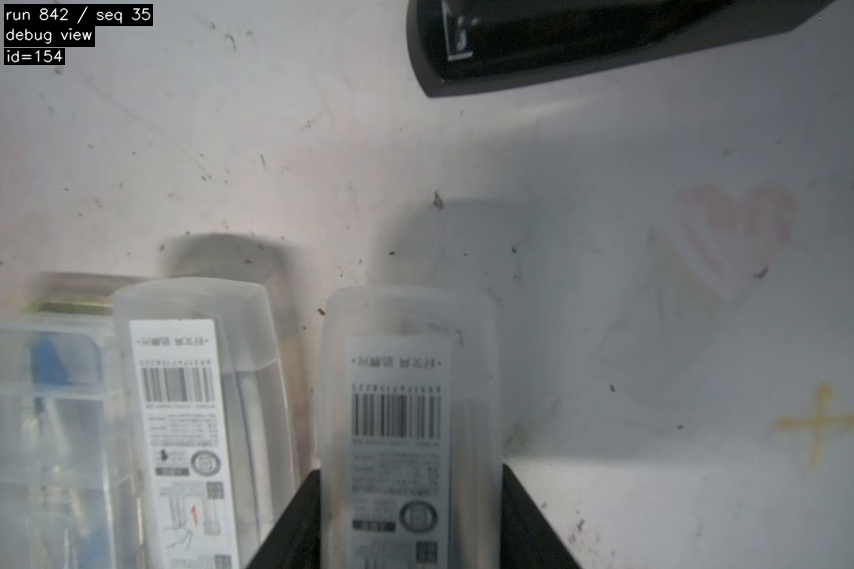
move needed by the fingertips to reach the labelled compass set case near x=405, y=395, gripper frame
That's 0.0 inches to the right, 1.6 inches up and 0.4 inches back.
